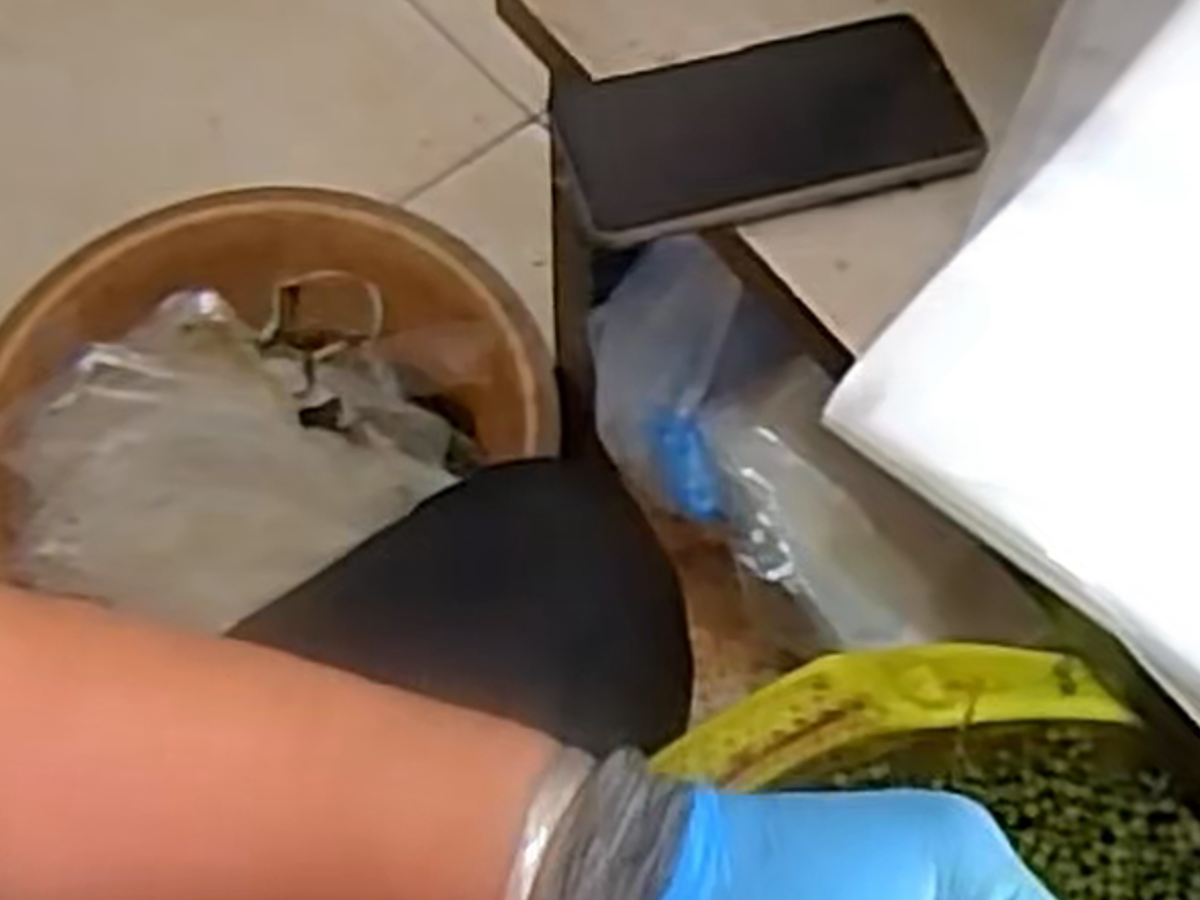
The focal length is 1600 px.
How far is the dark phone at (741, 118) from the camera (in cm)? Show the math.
Edge pixels: (559, 178), (964, 96)
Physical size across the line of sight: about 15.8 cm
Size in pixels = sqrt((964 - 559)^2 + (178 - 96)^2) = 413 px
Depth = focal length * physical size / size in pixels = 1600 * 15.8 / 413 = 61.2 cm
